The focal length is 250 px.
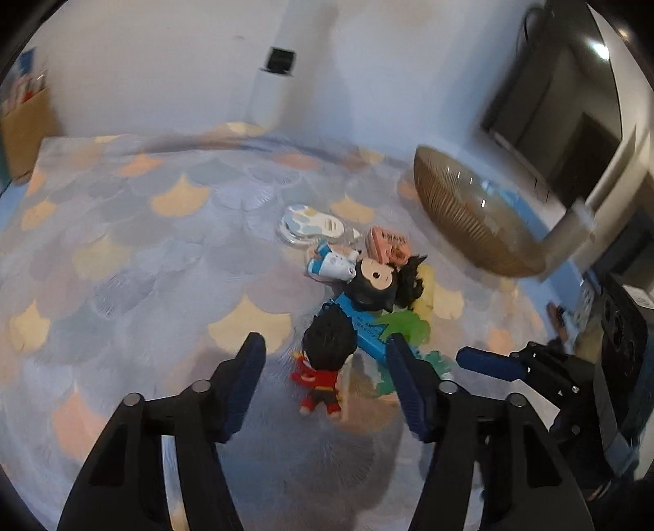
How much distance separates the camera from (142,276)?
14.8 cm

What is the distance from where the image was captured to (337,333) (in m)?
0.145

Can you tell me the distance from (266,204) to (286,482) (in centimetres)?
22.0

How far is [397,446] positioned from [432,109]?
51.4 centimetres

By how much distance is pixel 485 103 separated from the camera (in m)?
0.365

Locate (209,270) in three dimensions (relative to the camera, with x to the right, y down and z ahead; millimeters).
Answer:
(-84, -1, 173)

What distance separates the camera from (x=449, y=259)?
0.960ft

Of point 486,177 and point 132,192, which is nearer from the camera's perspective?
point 132,192

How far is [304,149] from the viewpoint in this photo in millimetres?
291

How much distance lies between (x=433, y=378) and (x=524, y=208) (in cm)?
69.9

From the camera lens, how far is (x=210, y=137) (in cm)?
23.4

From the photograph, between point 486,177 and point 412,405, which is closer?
point 412,405

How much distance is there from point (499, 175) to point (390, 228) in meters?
0.555

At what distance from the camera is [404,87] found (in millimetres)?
330

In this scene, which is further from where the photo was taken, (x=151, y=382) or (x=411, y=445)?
(x=411, y=445)

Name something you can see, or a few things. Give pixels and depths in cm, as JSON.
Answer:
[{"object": "cloth", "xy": [123, 244], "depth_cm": 15.5}, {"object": "bowl", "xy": [458, 212], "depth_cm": 23.8}]

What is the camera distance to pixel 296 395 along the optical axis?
0.139 meters

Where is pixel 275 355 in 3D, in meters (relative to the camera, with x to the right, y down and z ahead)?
(-0.031, 0.053, 0.151)
